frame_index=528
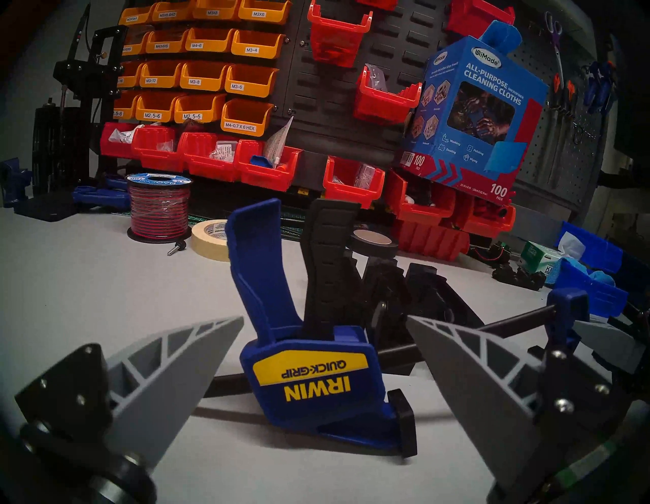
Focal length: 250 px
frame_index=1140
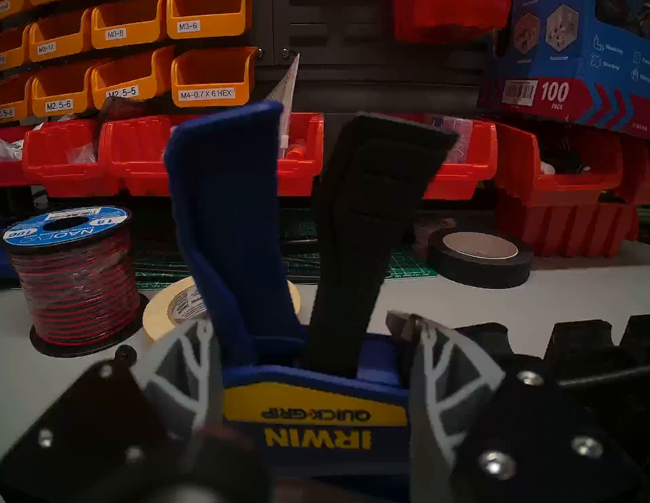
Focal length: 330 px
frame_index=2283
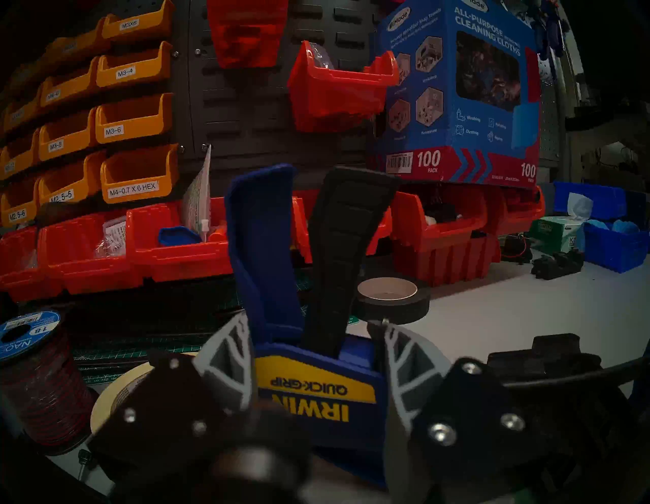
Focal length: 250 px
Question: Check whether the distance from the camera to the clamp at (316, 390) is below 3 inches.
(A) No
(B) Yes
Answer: A

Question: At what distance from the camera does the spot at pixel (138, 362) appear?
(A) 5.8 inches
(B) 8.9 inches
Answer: B

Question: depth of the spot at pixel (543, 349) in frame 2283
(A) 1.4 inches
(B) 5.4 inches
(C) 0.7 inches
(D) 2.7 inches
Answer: B

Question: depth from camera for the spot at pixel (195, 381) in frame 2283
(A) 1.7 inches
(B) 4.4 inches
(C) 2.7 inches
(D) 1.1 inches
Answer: C

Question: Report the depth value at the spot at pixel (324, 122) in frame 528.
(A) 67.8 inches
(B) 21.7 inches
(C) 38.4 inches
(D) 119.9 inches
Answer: B

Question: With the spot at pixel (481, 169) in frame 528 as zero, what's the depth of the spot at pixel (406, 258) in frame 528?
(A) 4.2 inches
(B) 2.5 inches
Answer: A

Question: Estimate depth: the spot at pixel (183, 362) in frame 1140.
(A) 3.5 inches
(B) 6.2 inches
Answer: A

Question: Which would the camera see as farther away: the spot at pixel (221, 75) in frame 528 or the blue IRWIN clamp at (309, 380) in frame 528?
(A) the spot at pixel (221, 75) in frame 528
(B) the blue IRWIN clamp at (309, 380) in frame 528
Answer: A

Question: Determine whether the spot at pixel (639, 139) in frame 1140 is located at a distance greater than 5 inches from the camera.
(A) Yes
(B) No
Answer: A

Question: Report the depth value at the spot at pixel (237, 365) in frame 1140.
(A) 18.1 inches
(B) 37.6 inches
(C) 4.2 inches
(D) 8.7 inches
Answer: C

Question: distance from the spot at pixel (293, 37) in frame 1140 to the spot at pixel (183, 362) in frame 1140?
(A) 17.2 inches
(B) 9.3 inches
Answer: A

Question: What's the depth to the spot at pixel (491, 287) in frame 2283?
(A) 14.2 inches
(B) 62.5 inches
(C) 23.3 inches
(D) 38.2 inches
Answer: A

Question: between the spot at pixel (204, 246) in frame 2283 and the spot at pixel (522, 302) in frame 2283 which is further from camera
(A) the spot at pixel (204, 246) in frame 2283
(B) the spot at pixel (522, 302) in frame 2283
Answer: B

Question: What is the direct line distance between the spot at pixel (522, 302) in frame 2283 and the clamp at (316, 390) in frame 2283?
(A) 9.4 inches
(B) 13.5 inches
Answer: B

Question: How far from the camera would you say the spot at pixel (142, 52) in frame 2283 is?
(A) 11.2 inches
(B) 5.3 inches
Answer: A

